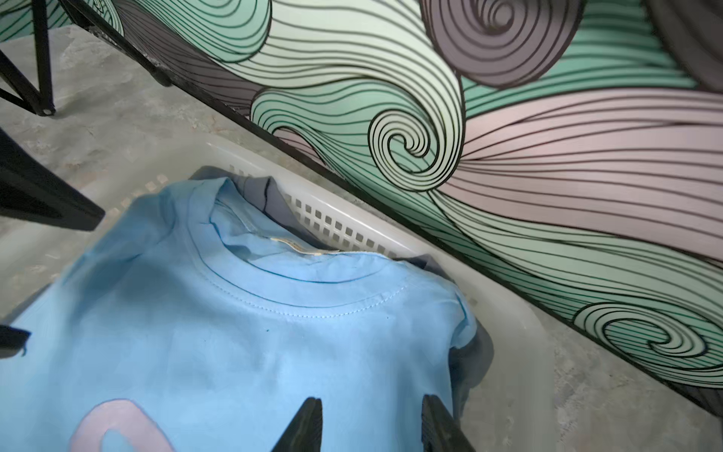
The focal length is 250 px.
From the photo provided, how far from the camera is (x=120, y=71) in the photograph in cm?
37.8

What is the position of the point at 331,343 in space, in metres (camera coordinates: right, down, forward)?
(-0.025, 0.083, 0.189)

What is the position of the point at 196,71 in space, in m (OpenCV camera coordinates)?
(-0.281, -0.237, 0.419)

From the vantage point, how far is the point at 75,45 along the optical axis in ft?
1.270

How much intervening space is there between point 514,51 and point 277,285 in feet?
0.832

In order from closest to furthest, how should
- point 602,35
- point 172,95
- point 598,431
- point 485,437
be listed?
point 602,35 < point 485,437 < point 598,431 < point 172,95

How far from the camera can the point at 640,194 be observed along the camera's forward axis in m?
0.213

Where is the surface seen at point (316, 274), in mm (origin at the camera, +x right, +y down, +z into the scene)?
(-42, 40, 221)

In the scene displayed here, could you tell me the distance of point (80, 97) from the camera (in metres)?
0.348

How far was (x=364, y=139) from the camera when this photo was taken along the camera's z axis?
33.0cm

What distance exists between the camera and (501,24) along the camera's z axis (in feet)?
0.619

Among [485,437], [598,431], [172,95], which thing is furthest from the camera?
[172,95]

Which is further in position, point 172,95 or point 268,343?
point 172,95

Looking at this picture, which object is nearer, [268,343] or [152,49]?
[268,343]

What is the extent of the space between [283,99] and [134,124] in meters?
0.203

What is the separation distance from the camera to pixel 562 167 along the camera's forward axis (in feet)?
0.758

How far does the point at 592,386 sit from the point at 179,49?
0.755 meters

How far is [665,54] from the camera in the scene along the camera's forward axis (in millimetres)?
158

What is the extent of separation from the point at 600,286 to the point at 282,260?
1.193 ft

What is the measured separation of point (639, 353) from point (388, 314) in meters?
0.375

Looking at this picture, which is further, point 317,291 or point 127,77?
point 127,77

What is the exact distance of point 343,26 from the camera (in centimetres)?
25.1

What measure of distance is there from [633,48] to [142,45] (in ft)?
2.189
